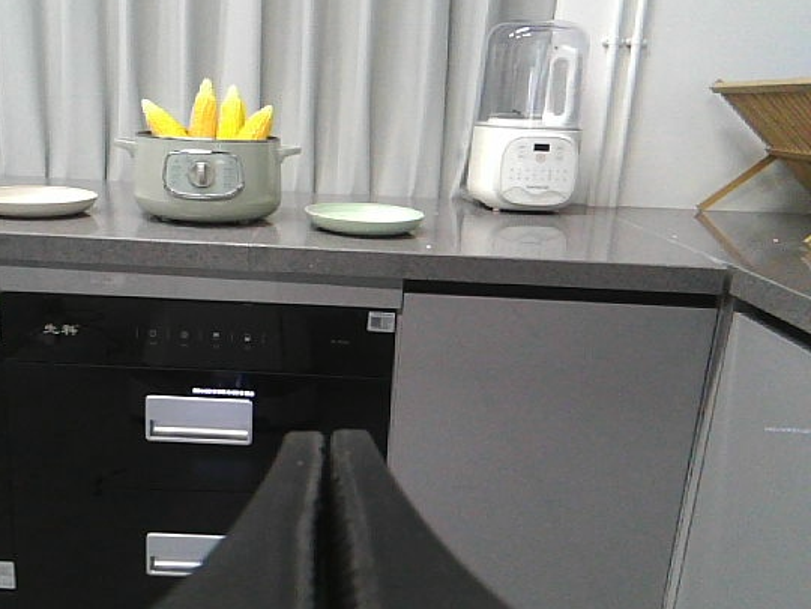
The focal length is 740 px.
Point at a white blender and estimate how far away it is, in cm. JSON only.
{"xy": [529, 113], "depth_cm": 150.5}
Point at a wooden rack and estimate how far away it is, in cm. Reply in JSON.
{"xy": [766, 113], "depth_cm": 146.1}
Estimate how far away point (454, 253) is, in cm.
108.3
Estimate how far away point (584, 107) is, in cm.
162.4
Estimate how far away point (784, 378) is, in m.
0.94
